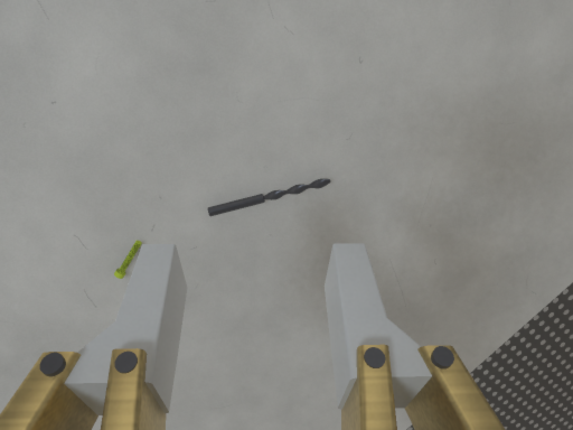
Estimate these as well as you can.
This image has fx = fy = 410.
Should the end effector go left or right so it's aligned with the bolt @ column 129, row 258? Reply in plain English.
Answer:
Should be left.
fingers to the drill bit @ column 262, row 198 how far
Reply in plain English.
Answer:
The gap is 13.8 centimetres.
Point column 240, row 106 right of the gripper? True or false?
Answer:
False.
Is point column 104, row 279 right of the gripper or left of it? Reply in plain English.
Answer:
Left!
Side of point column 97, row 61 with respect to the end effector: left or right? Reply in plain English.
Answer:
left
